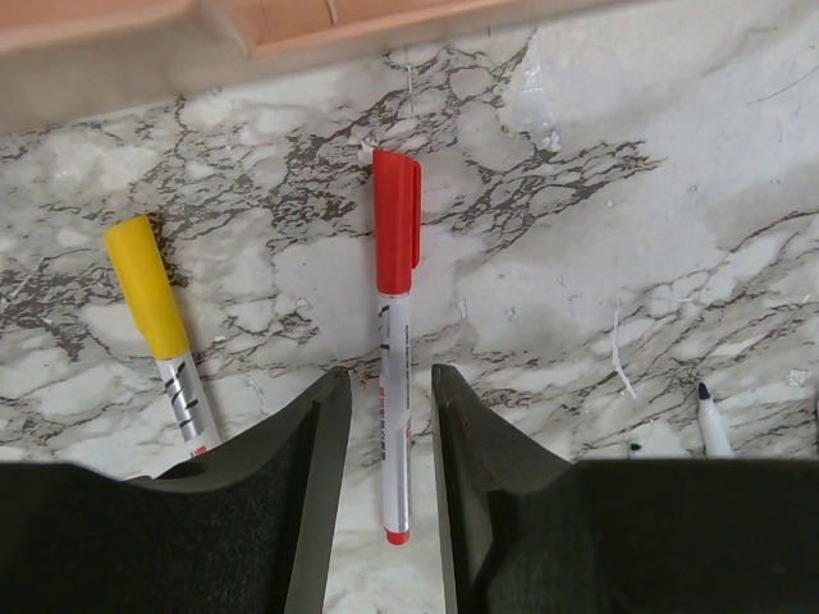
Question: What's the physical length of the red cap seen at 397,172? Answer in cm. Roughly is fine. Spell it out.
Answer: four centimetres

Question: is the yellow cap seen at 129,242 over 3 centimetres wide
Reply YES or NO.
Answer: NO

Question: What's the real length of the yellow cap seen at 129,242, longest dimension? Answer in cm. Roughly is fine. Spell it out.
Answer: four centimetres

